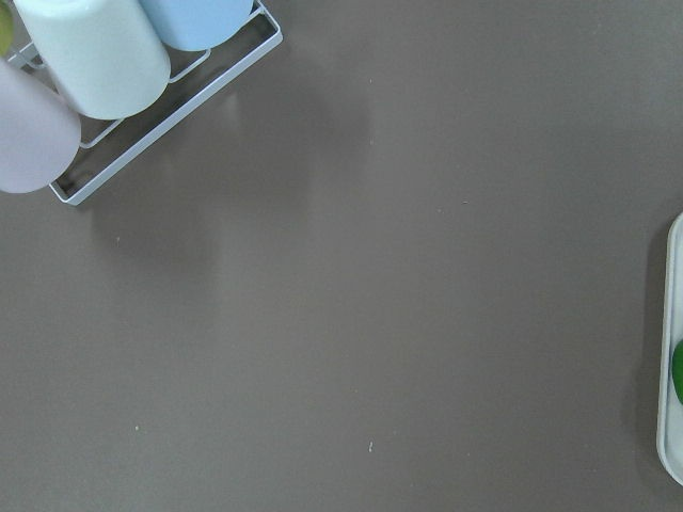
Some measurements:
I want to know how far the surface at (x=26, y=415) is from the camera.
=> 0.398 metres
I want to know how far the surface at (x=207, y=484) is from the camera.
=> 0.388 metres
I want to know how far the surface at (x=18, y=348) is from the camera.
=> 0.403 metres
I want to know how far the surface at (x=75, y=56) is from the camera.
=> 0.282 metres
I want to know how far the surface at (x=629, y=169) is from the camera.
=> 0.396 metres
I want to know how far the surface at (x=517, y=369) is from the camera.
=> 0.386 metres
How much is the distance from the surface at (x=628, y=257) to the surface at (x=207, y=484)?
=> 0.375 metres
